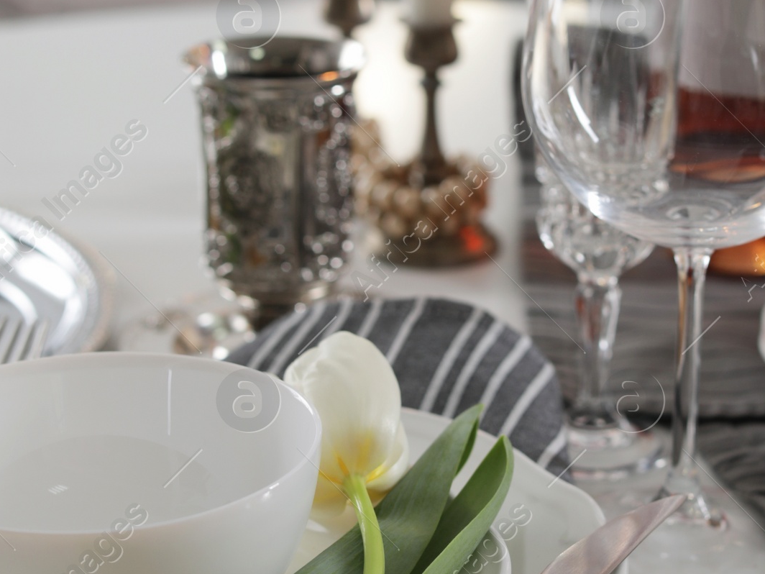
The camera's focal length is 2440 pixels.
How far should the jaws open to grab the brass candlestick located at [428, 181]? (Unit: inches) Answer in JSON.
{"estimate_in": 2.2}

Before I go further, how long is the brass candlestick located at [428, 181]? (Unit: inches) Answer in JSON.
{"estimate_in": 4.0}

